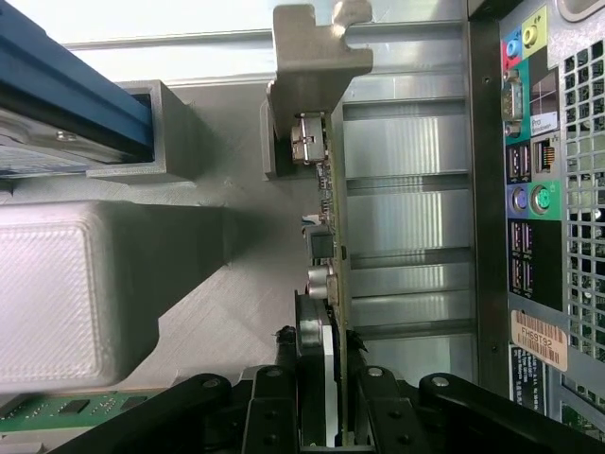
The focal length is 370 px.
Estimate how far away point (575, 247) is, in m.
0.14
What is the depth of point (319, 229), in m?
0.13
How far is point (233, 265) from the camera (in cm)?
19.5
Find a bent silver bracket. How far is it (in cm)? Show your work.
Position in the image: (318, 65)
Opposite edges: (277, 70), (371, 66)
Span in the image = √((371 − 277)² + (70 − 66)²) = 94 px
True span ≈ 1.8 cm
Distance from the camera = focal length × true span ÷ span in the image = 370 × 1.8 ÷ 94 = 7.1 cm
